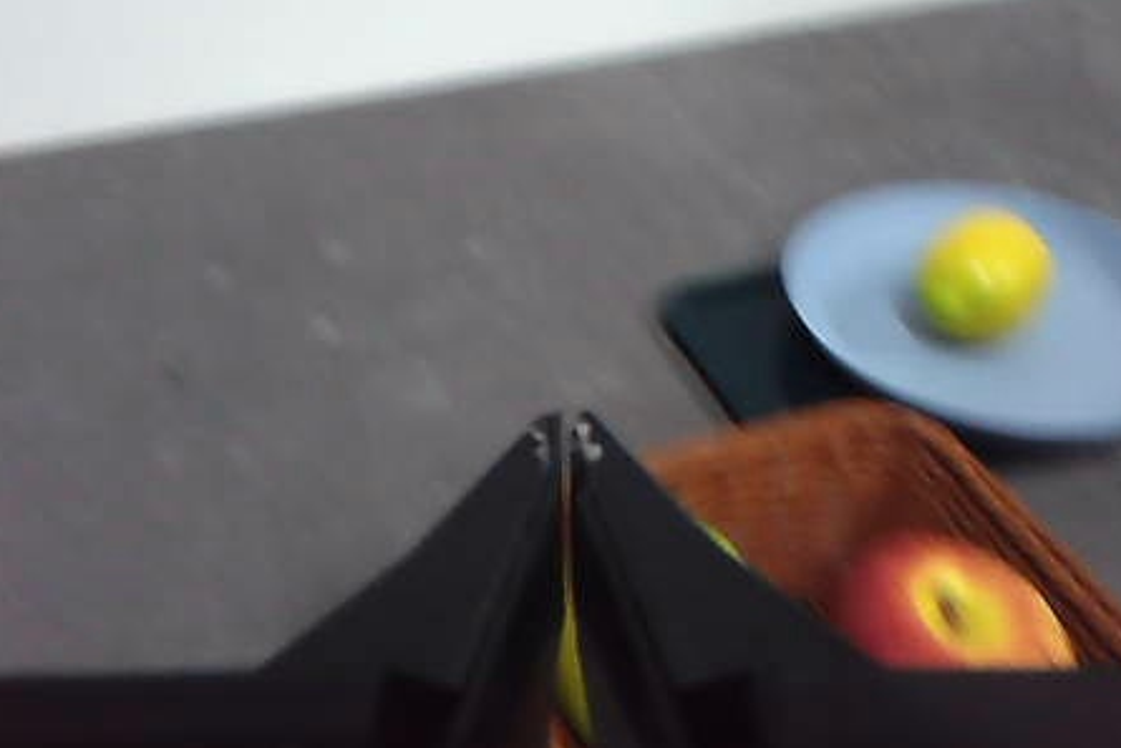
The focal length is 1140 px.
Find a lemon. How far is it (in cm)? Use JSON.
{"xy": [986, 270], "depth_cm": 54.2}
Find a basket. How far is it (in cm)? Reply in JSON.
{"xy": [799, 482], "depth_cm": 43.3}
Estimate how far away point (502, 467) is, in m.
0.115
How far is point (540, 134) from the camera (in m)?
0.771
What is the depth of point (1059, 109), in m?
0.788
